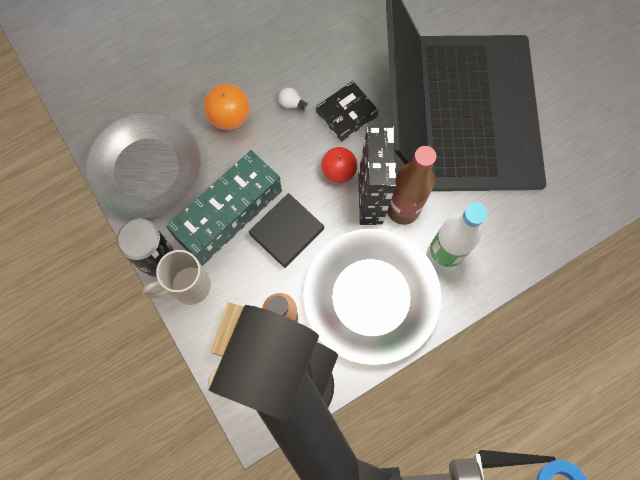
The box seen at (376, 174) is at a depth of 93.6 cm.
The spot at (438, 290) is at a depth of 106.2 cm.
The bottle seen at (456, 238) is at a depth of 94.2 cm.
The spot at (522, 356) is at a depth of 173.0 cm.
